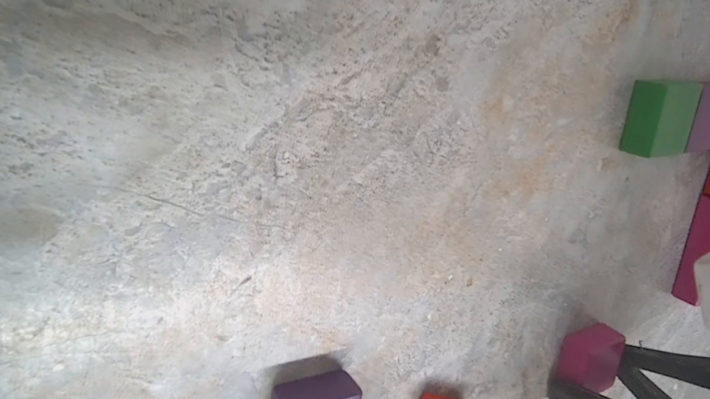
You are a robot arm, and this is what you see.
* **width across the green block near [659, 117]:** 3.0 cm
